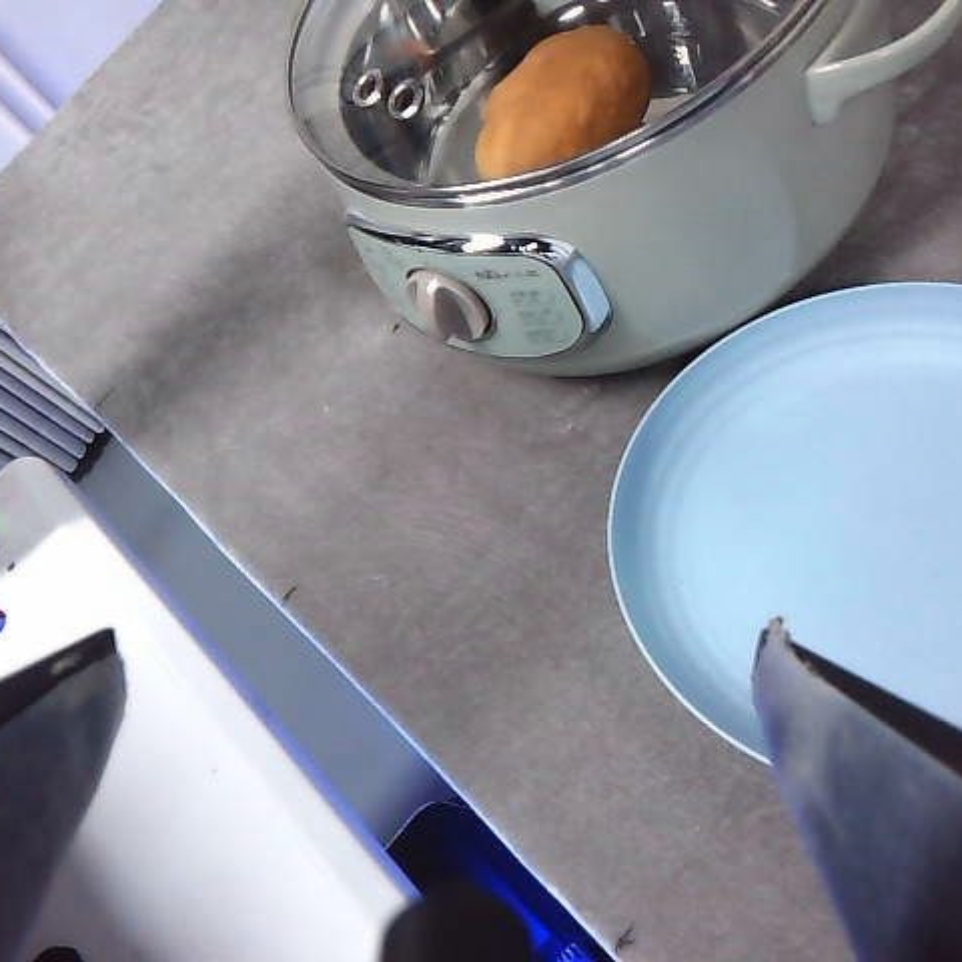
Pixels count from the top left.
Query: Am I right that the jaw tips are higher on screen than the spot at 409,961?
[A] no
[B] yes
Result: B
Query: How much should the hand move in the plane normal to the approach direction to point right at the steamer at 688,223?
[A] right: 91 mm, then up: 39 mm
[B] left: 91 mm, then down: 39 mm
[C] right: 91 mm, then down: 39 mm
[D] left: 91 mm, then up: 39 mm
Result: A
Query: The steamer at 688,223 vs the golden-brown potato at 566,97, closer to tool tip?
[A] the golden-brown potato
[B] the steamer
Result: B
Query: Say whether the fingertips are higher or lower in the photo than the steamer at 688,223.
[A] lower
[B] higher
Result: A
